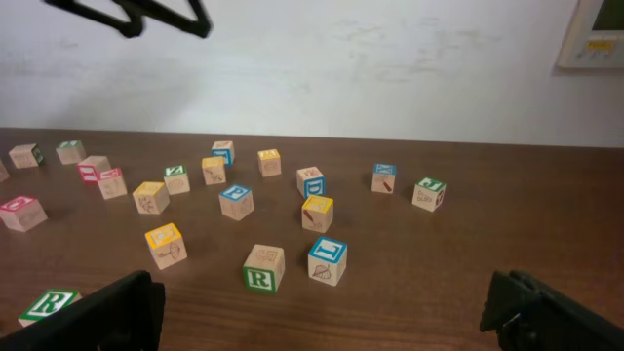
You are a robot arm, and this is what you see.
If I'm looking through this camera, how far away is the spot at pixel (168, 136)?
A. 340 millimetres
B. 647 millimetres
B.

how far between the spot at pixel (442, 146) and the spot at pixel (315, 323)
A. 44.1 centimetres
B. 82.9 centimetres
A.

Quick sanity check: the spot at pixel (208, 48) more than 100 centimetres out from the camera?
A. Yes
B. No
B.

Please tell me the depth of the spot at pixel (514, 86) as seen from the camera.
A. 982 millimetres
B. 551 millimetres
B.

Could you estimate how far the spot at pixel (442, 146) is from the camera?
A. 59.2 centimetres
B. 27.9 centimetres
A.

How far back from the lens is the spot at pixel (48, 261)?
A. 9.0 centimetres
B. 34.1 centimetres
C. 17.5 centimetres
B.

